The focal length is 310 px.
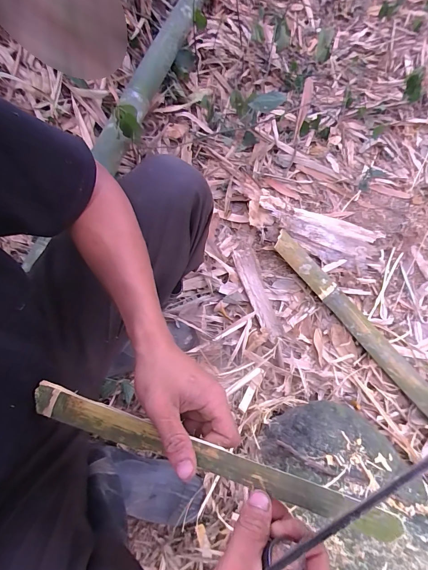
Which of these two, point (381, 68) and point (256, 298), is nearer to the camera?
point (256, 298)

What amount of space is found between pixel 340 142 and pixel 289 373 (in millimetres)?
896

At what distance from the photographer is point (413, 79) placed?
970 millimetres

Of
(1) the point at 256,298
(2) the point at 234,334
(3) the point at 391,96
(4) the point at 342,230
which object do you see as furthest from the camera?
(3) the point at 391,96

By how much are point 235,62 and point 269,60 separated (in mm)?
175

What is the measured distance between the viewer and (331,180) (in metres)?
1.072

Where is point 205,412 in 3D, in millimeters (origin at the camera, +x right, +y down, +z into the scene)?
(-7, 115, 277)

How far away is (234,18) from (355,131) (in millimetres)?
631

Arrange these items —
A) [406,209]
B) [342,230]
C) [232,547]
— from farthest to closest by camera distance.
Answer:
[406,209], [342,230], [232,547]

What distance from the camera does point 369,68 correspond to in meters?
1.247

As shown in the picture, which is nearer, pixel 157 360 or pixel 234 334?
pixel 157 360

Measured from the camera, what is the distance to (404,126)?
120.2 centimetres

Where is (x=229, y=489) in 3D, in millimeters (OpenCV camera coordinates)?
(30, 377, 563)

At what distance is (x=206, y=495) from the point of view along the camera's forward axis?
54.7 centimetres

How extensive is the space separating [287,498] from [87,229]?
327 millimetres

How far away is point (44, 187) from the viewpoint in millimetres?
297

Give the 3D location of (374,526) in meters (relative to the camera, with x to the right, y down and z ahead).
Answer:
(0.117, 0.175, 0.218)

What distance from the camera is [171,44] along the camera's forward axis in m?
0.938

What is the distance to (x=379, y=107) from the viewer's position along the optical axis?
1202 mm

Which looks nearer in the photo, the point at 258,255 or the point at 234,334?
the point at 234,334

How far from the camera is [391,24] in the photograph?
4.261 feet

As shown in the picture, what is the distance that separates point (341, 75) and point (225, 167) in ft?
2.429

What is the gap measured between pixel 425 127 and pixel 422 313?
2.561ft
